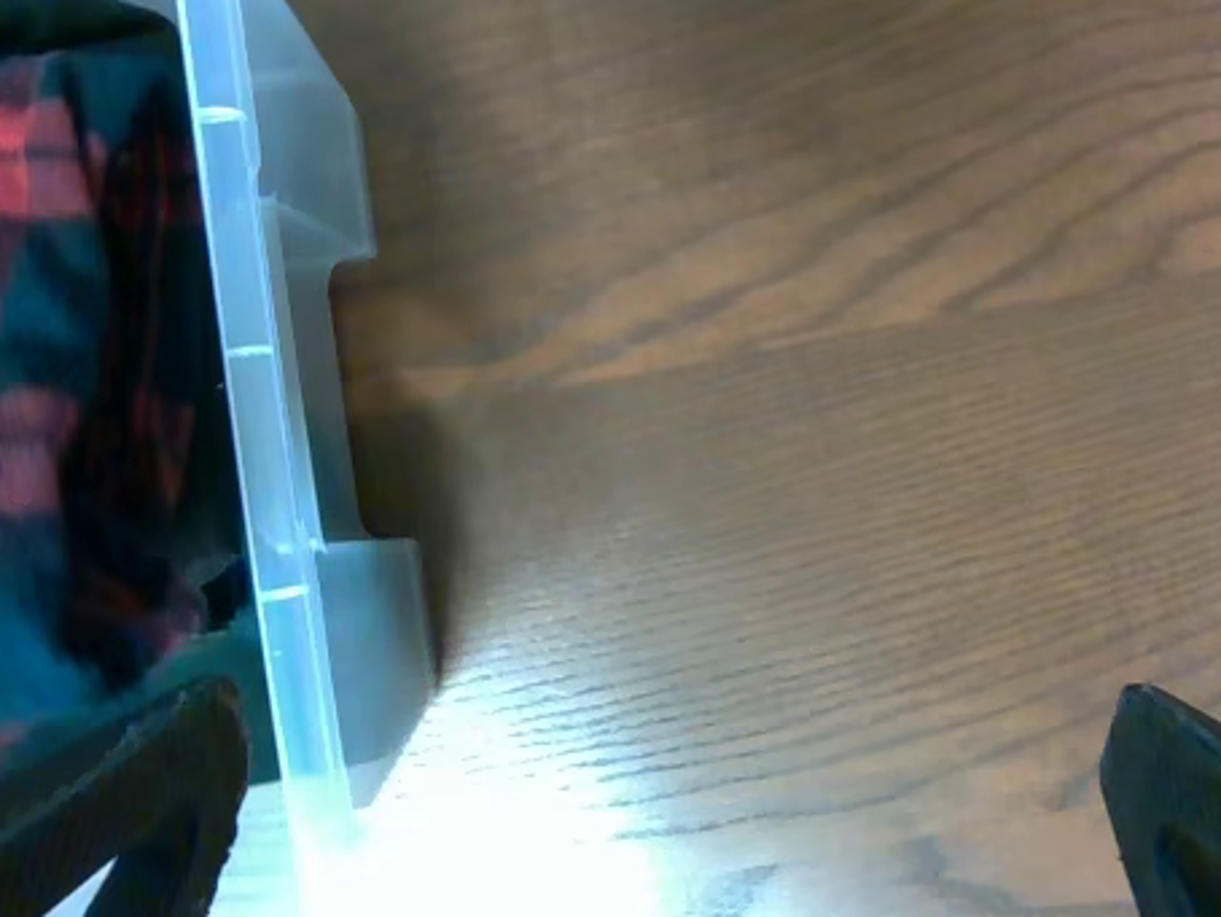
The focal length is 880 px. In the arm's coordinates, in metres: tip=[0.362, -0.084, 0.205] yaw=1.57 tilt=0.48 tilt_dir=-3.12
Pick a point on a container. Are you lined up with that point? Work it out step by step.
Container: pixel (348, 665)
Where the gripper would land: (680, 563)
Gap right in the picture ~ -0.076 m
Gap up in the picture ~ -0.013 m
Picture right, in the arm's axes = (cos(yaw), sin(yaw)) = (cos(1.57), sin(1.57)) = (0.001, 1.000)
Picture up, in the arm's axes = (-sin(yaw), cos(yaw)) = (-1.000, 0.001)
Move = gap right * picture right + gap up * picture up = -0.076 * (0.001, 1.000) + (-0.013) * (-1.000, 0.001) = (0.013, -0.076) m
New position = tip + move = (0.362, -0.084) + (0.013, -0.076) = (0.375, -0.160) m
Length of the move = sqrt(0.013**2 + (-0.076)**2) = 0.077 m
Lined up (within 0.02 m)? 0.077 >= 0.02, so no
